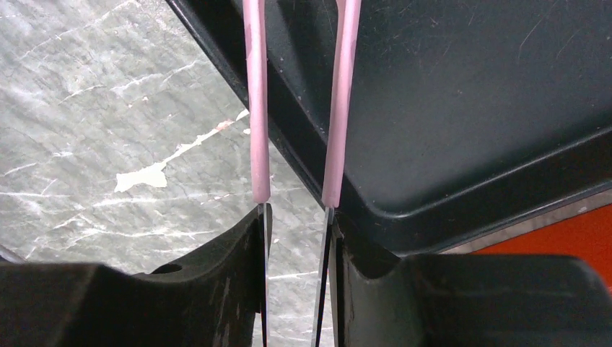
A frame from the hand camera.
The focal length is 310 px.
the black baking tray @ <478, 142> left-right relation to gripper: right
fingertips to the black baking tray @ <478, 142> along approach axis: 41 mm
